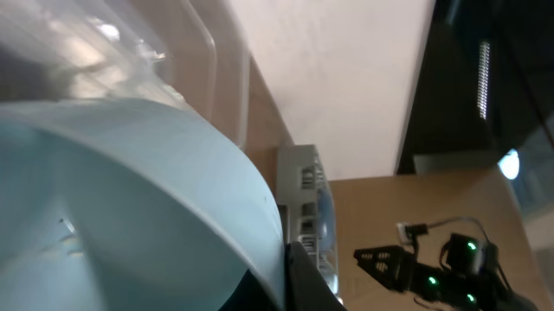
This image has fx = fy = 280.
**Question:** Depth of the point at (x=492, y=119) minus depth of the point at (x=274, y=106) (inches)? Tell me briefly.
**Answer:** Just about 12.5 inches.

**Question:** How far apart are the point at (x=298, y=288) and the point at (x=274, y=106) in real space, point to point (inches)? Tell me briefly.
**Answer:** Straight line: 28.7 inches.

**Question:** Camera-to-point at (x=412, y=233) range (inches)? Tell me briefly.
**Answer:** Looks like 21.7 inches.

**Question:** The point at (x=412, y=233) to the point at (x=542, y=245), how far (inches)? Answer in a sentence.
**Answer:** It's about 58.6 inches.

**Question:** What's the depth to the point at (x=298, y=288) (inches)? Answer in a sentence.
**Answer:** It's 2.4 inches away.

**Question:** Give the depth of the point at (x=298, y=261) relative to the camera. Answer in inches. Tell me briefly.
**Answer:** 2.9 inches or so.

